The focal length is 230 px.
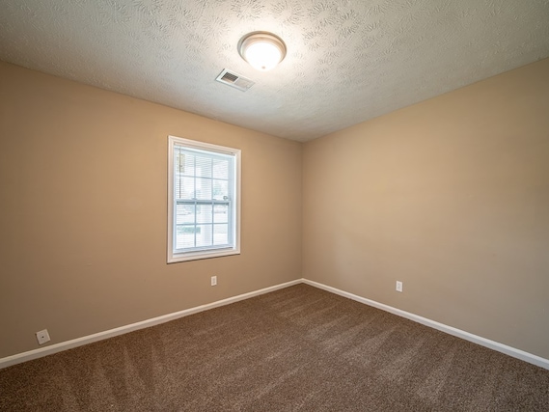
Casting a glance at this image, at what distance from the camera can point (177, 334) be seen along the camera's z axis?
2464mm

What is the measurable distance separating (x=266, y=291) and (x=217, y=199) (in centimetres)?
160

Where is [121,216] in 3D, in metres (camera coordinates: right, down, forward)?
(-1.59, 0.11, 2.50)

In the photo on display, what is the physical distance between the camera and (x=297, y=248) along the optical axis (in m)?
4.07

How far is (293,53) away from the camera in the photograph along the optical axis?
1807 millimetres

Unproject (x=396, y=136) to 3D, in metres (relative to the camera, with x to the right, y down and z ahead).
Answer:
(1.51, -0.86, 2.81)

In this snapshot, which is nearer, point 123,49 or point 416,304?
point 123,49

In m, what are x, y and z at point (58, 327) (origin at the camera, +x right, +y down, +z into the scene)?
(-1.94, 1.10, 2.20)

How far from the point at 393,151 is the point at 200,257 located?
2.76 meters

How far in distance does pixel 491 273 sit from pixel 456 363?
86cm

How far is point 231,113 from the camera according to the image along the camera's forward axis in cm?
296

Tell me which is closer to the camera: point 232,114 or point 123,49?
point 123,49

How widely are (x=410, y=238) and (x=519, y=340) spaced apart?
1191mm

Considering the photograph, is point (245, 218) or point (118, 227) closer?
point (118, 227)

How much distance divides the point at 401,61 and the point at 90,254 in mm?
3309

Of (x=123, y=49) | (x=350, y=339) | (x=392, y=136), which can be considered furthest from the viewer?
(x=392, y=136)

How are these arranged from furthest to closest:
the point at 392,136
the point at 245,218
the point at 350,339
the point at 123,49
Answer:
the point at 245,218 > the point at 392,136 > the point at 350,339 > the point at 123,49

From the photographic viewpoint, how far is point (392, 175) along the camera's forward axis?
9.35 feet

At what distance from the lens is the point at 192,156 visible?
3.03 metres

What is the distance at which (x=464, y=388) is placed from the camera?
1.63 m

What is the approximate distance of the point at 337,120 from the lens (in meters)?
3.12

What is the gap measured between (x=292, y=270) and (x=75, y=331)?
2.78 metres

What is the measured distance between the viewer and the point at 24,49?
186 centimetres
